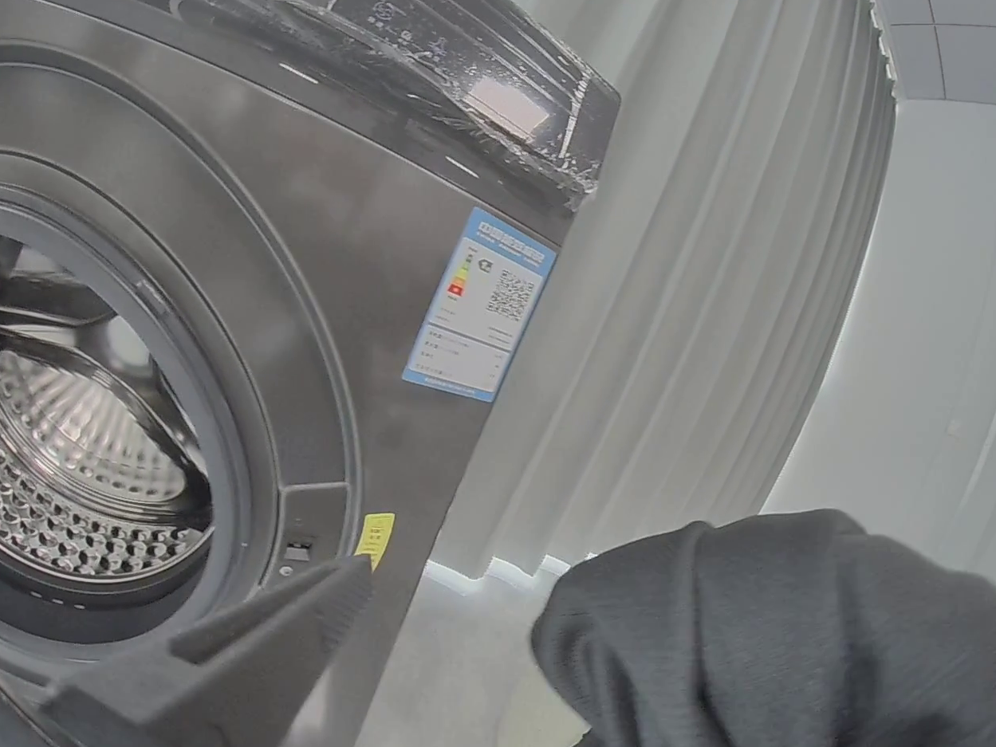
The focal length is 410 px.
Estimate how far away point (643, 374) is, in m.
1.115
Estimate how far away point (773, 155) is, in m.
1.119
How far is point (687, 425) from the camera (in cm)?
124.6
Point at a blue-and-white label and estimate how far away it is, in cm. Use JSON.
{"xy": [495, 278], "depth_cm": 25.0}
